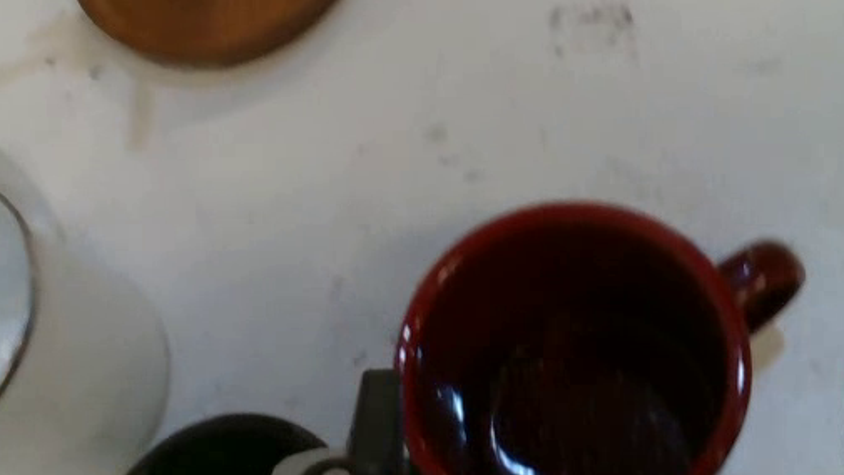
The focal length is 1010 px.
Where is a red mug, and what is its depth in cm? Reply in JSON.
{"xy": [575, 357], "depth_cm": 36.6}
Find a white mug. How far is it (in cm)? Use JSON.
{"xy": [37, 353], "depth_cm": 32.4}
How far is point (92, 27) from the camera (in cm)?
49.4
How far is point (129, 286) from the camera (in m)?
0.420
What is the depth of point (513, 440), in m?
0.361
